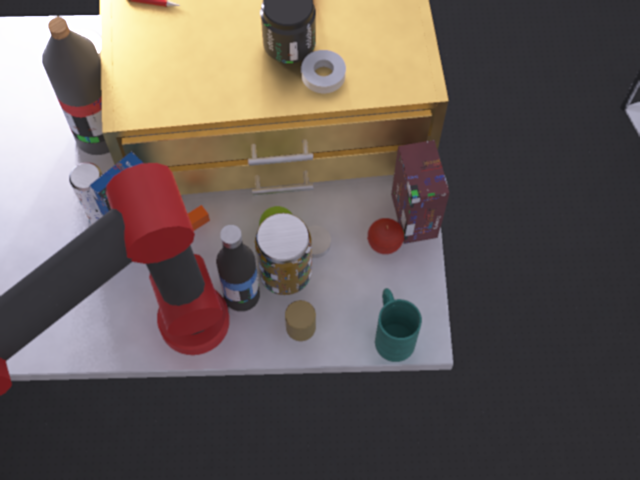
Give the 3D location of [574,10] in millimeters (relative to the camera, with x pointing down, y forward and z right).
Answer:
(-716, 3017, 794)

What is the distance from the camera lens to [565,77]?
114.54 inches

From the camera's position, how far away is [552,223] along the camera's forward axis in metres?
2.699

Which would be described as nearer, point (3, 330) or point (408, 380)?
point (3, 330)

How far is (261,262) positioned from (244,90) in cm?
27.1

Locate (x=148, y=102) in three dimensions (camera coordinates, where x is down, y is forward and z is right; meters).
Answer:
(-0.214, 1.505, -0.267)

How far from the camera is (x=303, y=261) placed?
4.941ft

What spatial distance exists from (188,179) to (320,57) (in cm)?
30.4

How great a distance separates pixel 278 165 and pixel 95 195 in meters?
0.304

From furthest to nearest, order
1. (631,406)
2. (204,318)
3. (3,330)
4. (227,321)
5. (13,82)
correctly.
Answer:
(631,406) > (13,82) > (227,321) > (204,318) > (3,330)

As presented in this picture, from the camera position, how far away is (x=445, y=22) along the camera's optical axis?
2.996 metres

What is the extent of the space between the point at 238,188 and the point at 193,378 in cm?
97.0

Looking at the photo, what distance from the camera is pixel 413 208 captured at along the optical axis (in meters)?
1.525

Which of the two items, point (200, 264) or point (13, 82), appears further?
point (13, 82)

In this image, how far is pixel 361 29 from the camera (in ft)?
5.139

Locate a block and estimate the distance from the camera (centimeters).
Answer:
(198, 217), 163.3 centimeters

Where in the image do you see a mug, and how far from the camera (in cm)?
(397, 325), 157.5 cm

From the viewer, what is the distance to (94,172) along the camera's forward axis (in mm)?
1547

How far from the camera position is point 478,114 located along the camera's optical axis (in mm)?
2852
